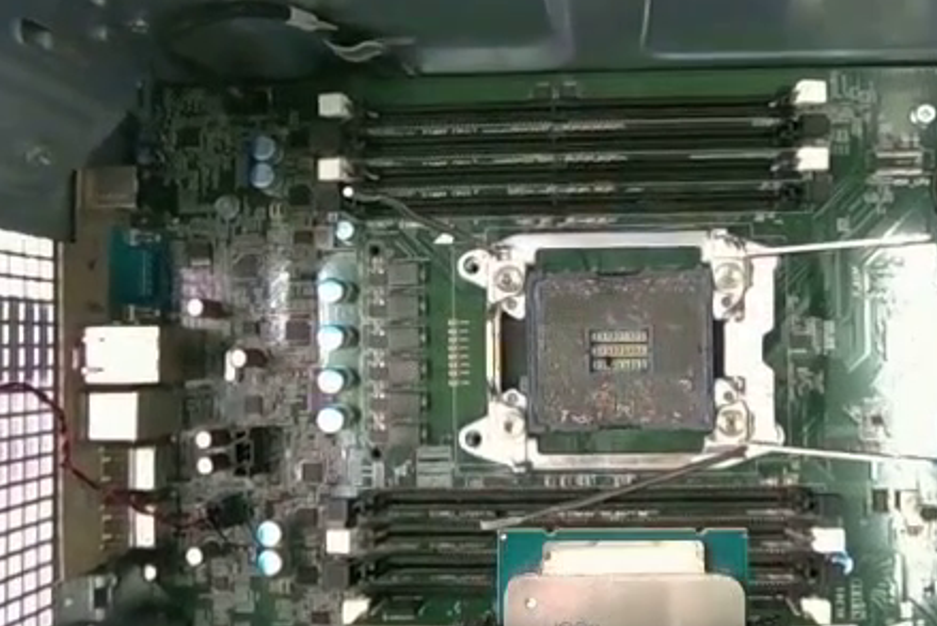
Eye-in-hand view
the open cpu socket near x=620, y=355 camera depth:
27.0 centimeters.
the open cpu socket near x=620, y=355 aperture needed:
8.7 centimeters.
